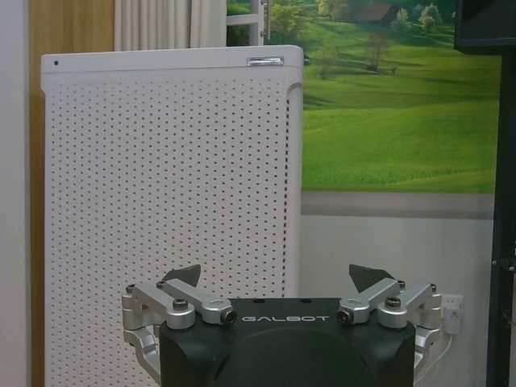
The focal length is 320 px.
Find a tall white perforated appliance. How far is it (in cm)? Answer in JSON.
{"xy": [172, 145], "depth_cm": 63.7}
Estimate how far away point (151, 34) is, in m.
1.032
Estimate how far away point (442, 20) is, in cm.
103.6
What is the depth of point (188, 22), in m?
1.023
